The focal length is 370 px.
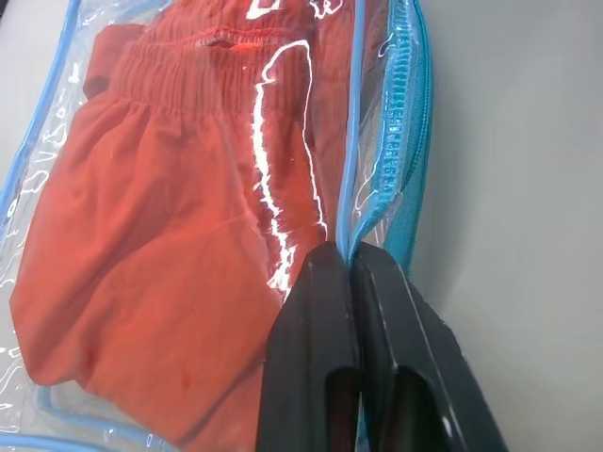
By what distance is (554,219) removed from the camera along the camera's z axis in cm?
11.5

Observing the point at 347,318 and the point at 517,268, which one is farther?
the point at 517,268

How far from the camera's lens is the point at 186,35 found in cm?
16.7

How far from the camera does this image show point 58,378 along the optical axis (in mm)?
135

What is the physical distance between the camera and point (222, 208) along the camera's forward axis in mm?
132

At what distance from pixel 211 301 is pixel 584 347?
0.11m

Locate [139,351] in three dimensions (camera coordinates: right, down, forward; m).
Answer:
(-0.057, 0.044, 0.129)

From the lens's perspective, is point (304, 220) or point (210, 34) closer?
point (304, 220)

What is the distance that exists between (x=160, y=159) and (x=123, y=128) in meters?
0.03

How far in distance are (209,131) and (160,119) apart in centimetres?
2.7

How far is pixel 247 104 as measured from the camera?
14.4cm

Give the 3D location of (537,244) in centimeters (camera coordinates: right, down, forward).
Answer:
(7.3, 0.5, 11.4)

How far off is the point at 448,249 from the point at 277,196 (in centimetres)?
6.0

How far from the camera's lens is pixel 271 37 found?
150 mm

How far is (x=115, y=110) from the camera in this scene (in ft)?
0.54

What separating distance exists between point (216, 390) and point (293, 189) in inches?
2.66

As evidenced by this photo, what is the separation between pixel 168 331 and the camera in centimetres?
12.5

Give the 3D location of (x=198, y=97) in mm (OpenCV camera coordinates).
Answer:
(-43, -54, 153)

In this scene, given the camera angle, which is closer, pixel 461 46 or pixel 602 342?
pixel 602 342

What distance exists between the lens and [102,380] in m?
0.13

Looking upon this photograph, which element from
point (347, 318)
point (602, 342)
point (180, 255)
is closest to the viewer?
point (347, 318)

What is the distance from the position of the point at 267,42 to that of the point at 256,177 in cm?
6.0

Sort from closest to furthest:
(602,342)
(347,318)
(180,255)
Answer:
1. (347,318)
2. (602,342)
3. (180,255)
